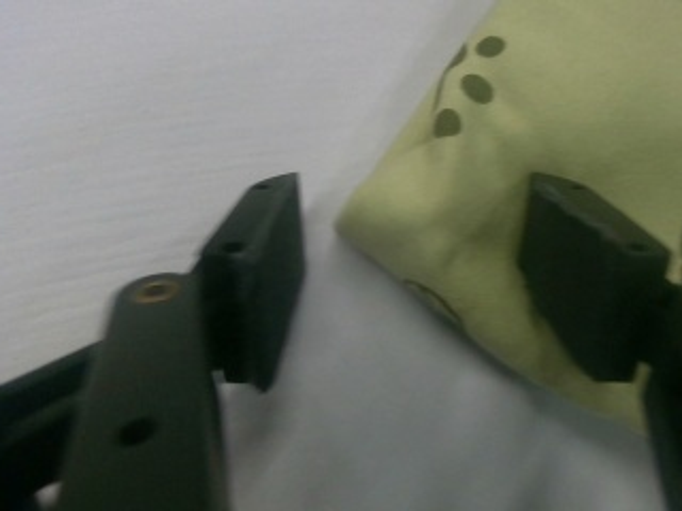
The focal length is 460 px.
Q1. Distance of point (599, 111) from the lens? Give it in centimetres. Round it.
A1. The depth is 8 centimetres.

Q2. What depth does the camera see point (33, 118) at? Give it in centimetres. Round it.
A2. The camera is 12 centimetres from point (33, 118).

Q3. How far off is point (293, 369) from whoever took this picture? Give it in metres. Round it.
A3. Point (293, 369) sits about 0.10 metres away.

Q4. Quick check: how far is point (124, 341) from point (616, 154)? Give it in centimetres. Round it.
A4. 9 centimetres

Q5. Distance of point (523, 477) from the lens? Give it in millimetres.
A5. 90 millimetres or so.

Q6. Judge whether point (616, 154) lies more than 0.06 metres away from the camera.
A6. yep

